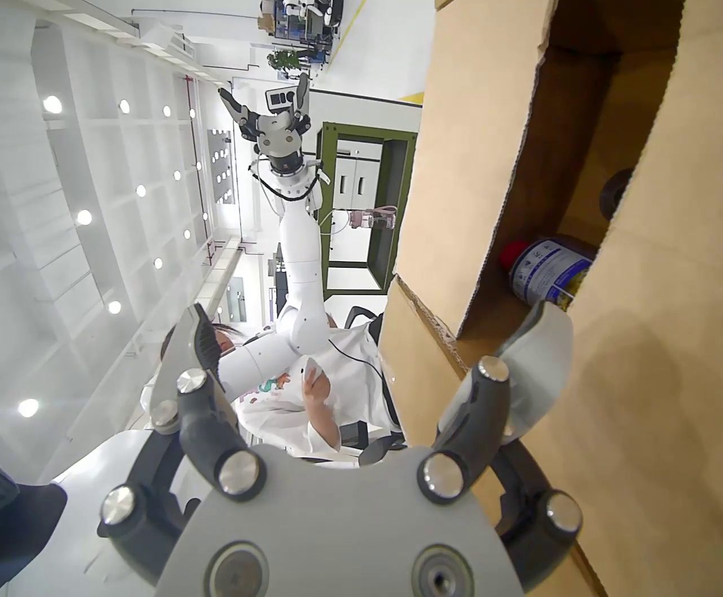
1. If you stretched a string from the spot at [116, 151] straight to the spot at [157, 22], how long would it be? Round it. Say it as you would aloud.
Two hundred twenty-nine centimetres
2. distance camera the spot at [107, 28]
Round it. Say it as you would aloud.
Three hundred twenty-six centimetres
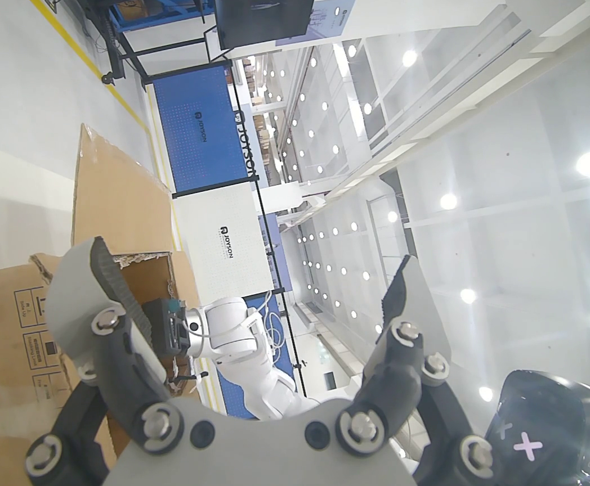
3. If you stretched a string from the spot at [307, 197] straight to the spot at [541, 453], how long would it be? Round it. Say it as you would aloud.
Six hundred forty-eight centimetres
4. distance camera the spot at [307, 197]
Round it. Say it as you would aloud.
Six hundred seventy-two centimetres
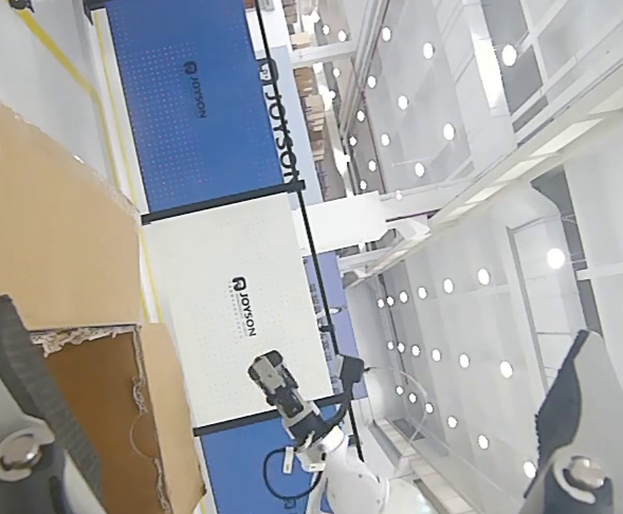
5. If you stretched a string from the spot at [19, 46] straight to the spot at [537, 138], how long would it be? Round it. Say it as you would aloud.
Four hundred fifty-five centimetres
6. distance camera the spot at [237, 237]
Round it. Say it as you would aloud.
Three hundred twenty-seven centimetres
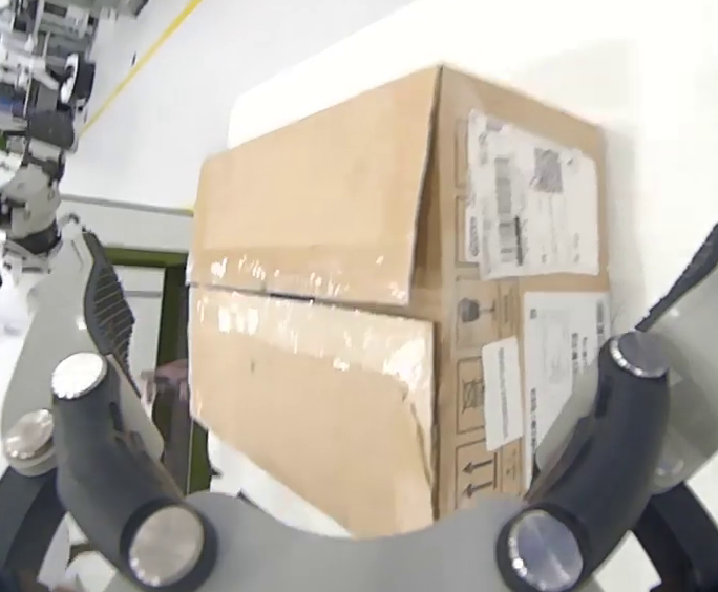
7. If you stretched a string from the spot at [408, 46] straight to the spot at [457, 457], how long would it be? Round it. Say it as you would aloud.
Forty centimetres
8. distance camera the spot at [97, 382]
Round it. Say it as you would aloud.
Eight centimetres
